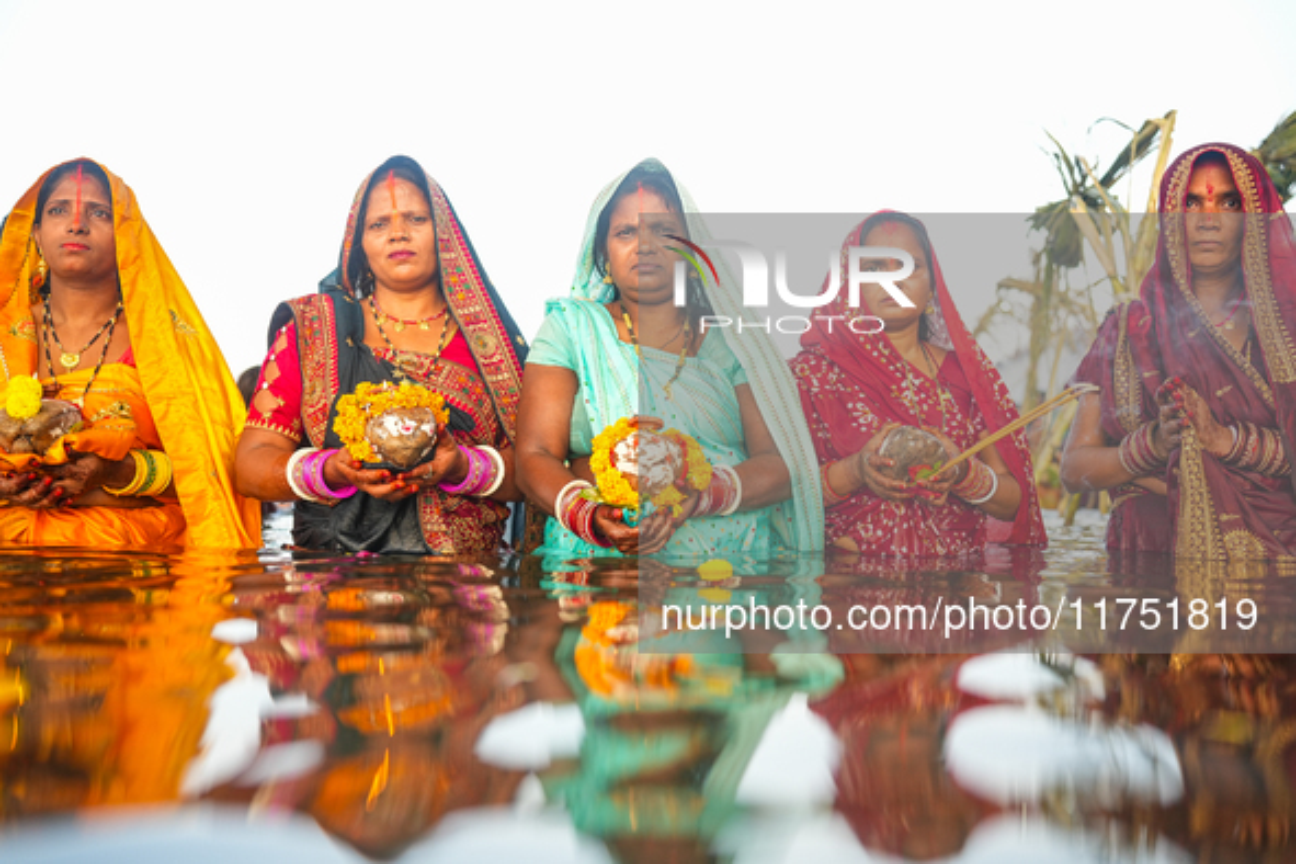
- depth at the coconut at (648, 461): 1550 millimeters
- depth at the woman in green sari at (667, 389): 1811 millimeters
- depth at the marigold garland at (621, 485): 1587 millimeters
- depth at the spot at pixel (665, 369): 1836 millimeters
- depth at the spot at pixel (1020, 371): 1525 millimeters
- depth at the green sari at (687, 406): 1795 millimeters
